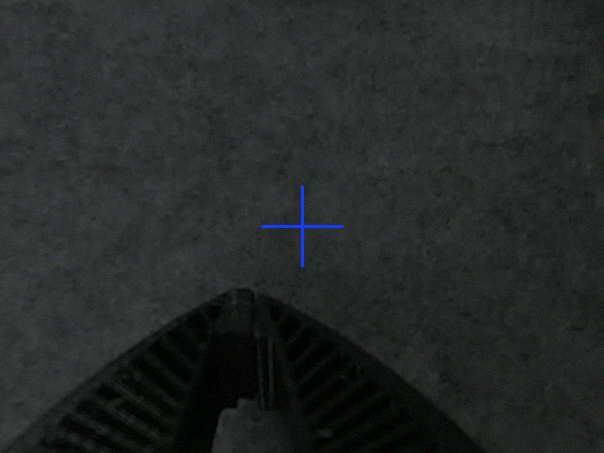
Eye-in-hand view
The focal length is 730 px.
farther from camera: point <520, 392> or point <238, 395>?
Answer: point <520, 392>
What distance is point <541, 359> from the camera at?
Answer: 13.7 cm
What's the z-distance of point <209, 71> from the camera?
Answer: 13.7 cm
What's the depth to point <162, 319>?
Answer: 13.5 cm
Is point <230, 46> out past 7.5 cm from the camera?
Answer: yes
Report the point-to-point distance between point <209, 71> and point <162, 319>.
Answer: 4.7 cm
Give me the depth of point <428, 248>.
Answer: 13.7 cm
